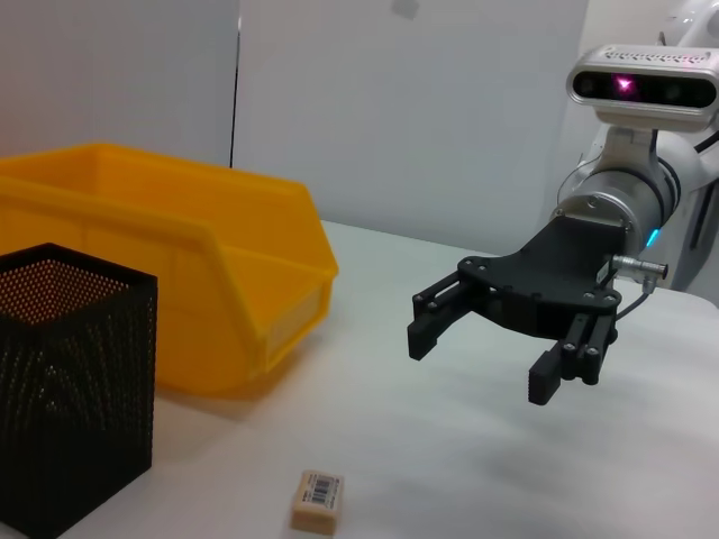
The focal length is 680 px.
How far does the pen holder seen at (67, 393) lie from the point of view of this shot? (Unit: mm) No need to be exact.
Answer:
297mm.
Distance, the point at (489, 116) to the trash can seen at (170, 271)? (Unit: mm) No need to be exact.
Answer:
535mm.
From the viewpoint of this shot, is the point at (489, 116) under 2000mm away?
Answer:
Yep.
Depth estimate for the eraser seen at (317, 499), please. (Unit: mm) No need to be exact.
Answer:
344mm.
